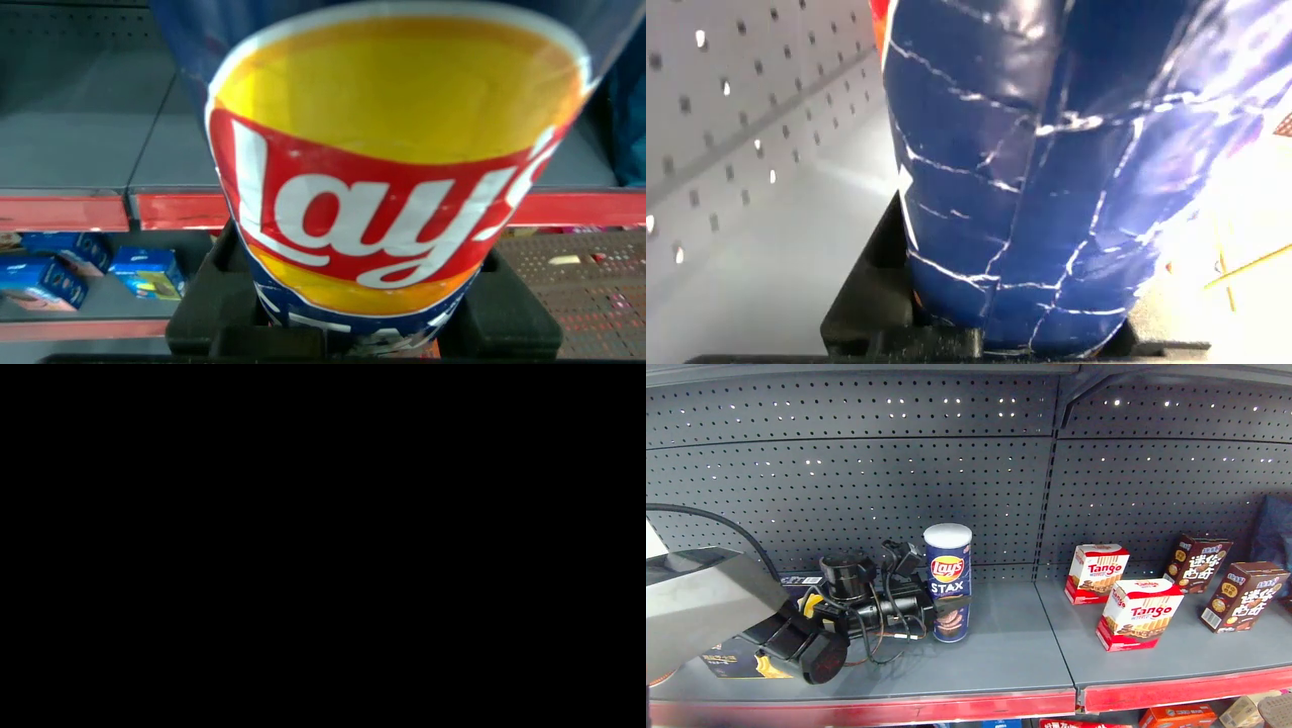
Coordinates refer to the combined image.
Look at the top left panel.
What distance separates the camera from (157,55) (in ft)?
1.62

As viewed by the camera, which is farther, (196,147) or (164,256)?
(164,256)

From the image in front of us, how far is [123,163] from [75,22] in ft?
1.06

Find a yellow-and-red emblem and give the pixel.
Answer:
[392, 173]

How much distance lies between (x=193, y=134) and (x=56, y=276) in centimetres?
44.2

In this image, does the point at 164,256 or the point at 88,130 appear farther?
the point at 164,256

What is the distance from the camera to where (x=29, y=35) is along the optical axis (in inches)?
20.45

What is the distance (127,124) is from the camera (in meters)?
0.40

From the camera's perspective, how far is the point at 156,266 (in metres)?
0.57

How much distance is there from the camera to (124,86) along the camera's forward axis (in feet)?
1.48

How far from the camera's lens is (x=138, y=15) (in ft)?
1.68

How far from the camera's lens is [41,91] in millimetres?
444

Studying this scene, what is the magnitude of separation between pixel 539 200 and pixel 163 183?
0.41 meters

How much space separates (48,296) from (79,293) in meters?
0.06

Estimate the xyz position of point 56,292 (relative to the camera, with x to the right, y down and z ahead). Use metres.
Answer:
(-0.474, 0.196, 0.586)

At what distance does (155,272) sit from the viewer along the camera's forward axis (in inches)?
22.12

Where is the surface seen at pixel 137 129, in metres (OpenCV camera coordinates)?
(-0.224, -0.065, 0.396)
